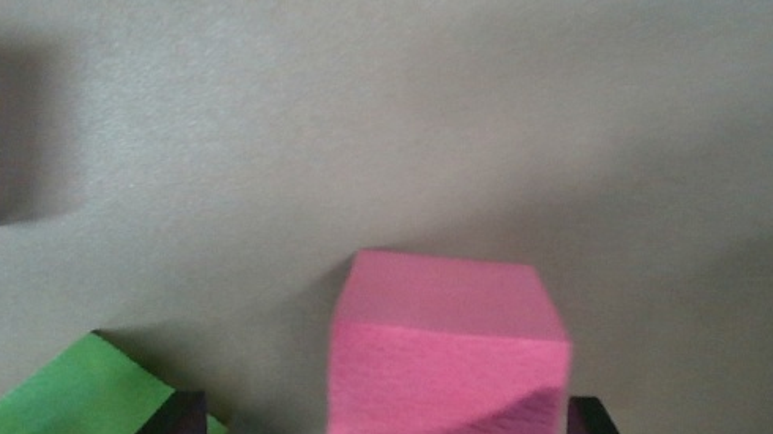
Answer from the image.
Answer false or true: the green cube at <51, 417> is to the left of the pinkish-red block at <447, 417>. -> true
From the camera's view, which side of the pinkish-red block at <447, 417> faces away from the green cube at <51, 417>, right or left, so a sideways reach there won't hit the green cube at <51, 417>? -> right
